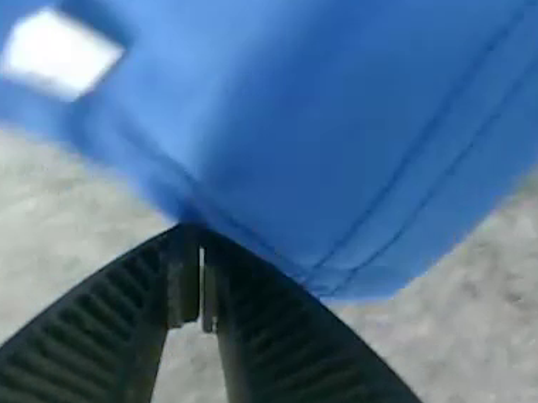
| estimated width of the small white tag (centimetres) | 1.7 |
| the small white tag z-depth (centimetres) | 11.8 |
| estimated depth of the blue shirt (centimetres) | 10.4 |
